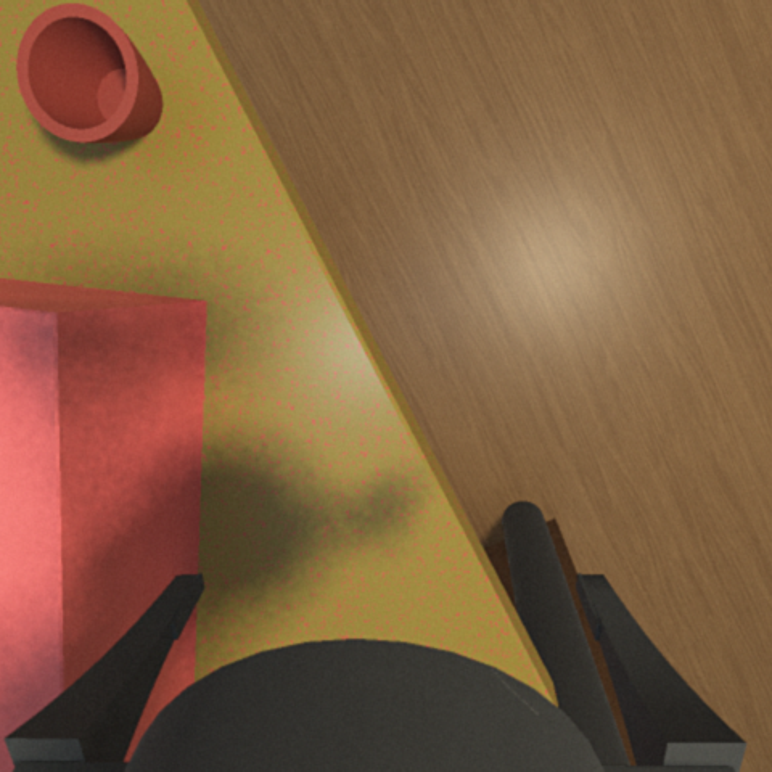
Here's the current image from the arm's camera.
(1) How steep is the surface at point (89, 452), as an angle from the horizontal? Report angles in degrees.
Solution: 90 degrees
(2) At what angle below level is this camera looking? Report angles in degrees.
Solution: 77 degrees
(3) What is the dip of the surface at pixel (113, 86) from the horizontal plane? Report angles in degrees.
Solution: 0 degrees
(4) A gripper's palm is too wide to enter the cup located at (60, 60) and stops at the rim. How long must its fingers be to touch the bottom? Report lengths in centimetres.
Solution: 3.2 centimetres
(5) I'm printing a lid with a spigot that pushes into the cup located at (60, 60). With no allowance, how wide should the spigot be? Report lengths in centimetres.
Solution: 4.1 centimetres
